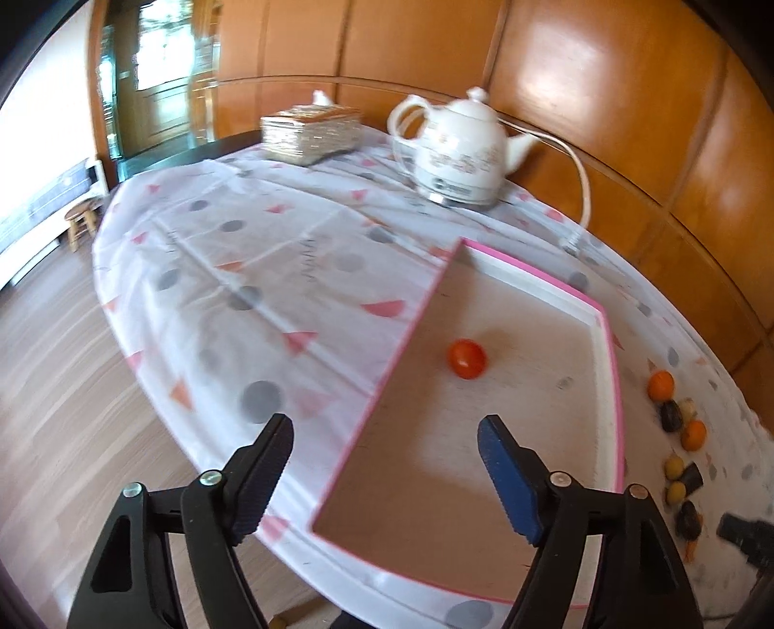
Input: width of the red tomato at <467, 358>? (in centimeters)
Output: It measures about 3.2 cm.
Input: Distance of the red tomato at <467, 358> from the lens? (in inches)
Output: 8.0 in, roughly.
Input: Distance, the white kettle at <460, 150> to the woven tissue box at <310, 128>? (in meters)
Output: Somewhere around 0.263 m.
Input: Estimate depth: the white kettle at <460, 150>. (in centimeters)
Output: It's about 35.4 cm away.
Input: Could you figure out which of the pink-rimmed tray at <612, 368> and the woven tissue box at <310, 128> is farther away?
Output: The farther one is the woven tissue box.
